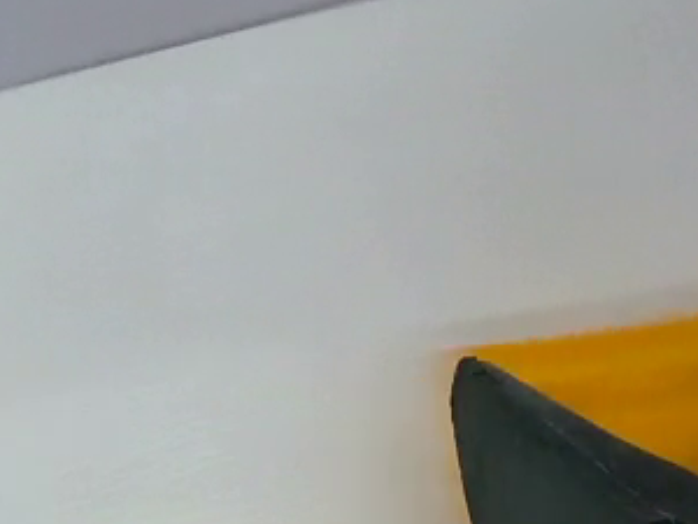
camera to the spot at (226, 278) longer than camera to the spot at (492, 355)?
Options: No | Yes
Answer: Yes
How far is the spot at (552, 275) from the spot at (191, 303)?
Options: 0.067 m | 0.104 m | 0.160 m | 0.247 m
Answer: 0.160 m
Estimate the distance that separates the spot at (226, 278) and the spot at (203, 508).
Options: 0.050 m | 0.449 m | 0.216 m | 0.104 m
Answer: 0.104 m
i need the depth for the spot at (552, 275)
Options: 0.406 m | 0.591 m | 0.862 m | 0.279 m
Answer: 0.406 m
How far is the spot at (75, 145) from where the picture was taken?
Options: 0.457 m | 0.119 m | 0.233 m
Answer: 0.457 m
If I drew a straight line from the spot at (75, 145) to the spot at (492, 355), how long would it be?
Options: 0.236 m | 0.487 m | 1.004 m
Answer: 0.236 m
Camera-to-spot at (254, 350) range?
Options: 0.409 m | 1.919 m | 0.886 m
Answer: 0.409 m
